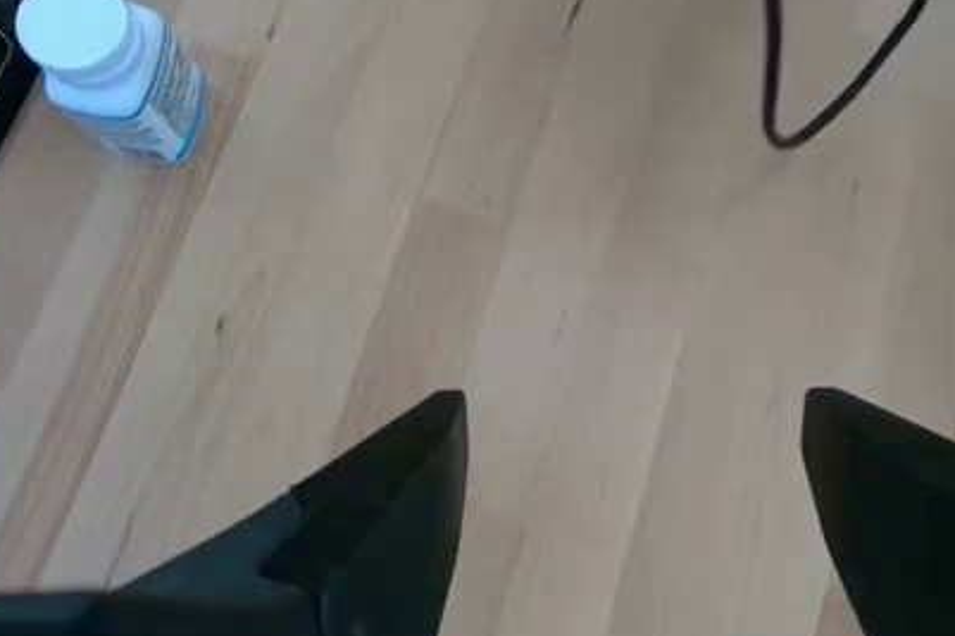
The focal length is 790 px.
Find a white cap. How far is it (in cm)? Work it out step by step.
Pixel: (77, 34)
Opposite edges: (27, 52), (125, 3)
Apparent size = sqrt((125 - 27)^2 + (52 - 3)^2) = 110 px
Actual size ≈ 3.9 cm
Distance from the camera = focal length * actual size / apparent size = 790 * 3.9 / 110 = 28.0 cm
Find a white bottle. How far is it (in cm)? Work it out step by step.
Pixel: (125, 82)
Opposite edges: (75, 118), (155, 12)
Apparent size = sqrt((155 - 75)^2 + (118 - 12)^2) = 133 px
Actual size ≈ 5.3 cm
Distance from the camera = focal length * actual size / apparent size = 790 * 5.3 / 133 = 31.5 cm
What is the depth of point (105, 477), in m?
0.336
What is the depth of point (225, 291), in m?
0.357
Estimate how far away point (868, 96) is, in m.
0.412
